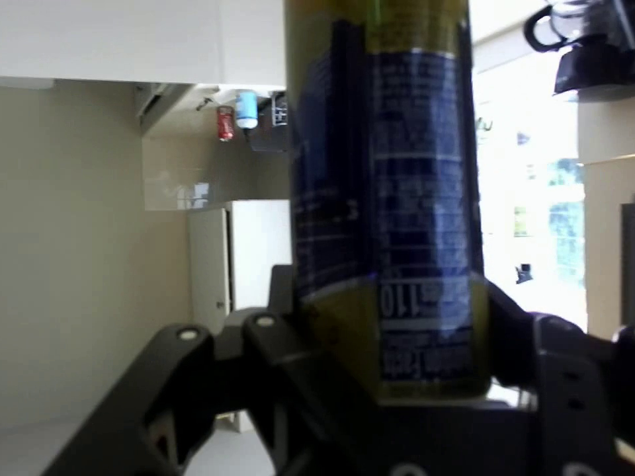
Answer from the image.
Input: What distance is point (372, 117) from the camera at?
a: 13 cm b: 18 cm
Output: a
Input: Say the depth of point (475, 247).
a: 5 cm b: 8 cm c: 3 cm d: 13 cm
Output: d
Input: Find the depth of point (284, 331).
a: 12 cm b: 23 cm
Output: a
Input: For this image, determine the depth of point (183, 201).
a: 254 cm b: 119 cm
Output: a
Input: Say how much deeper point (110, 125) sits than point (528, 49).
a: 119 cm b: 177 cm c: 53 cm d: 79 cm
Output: a
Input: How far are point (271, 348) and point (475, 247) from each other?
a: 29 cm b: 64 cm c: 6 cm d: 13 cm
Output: c
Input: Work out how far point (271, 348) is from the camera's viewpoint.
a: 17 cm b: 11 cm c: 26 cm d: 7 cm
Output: b
